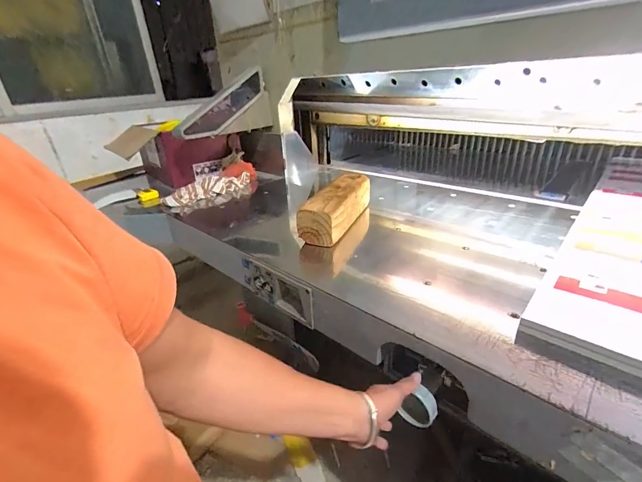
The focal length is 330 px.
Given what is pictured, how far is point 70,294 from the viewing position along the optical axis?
152 mm

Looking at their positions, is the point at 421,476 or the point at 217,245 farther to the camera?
the point at 421,476

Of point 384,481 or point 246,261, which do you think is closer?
point 246,261

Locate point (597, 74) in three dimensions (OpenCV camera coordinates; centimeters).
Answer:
(56.4, -34.0, 66.6)

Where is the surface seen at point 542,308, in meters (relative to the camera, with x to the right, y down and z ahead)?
(0.316, 0.096, 0.465)

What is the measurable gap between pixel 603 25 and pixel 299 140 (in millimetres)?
886

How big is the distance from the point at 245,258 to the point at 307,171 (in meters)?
0.672

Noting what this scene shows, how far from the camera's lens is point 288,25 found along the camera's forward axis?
3.189 feet

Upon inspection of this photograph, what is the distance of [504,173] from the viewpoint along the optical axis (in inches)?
55.56

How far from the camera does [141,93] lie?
1762mm

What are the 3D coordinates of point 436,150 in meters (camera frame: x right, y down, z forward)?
(0.556, -0.433, 1.569)

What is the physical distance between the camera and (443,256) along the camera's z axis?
1163 mm

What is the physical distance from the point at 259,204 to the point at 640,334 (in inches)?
44.42

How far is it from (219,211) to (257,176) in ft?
0.727

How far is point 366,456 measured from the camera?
1122 millimetres

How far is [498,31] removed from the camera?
70.8 centimetres

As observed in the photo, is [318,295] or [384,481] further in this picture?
[384,481]

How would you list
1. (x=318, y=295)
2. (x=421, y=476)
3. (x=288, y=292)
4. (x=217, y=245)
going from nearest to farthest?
(x=318, y=295), (x=288, y=292), (x=217, y=245), (x=421, y=476)

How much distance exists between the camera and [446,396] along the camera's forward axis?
1184 mm

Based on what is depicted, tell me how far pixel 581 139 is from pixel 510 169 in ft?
1.971

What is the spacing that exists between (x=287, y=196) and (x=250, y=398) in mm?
996

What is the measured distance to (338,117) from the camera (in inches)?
48.13

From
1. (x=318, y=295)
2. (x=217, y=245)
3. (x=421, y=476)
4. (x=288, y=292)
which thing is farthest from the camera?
(x=421, y=476)
